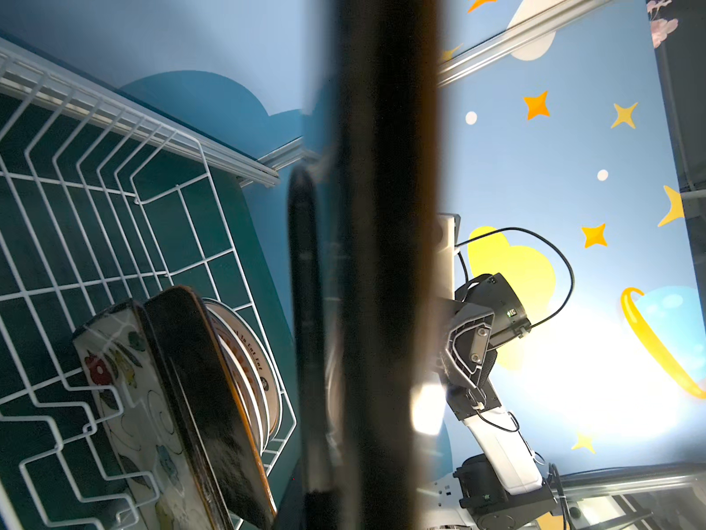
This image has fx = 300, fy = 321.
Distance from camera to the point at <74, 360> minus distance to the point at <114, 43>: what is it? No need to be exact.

-5 cm

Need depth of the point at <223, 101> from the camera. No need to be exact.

51 cm

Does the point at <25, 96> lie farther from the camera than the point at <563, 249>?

No

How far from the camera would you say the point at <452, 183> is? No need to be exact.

79 cm

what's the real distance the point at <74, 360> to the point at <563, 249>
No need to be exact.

94 cm

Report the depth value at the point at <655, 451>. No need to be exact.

78 cm

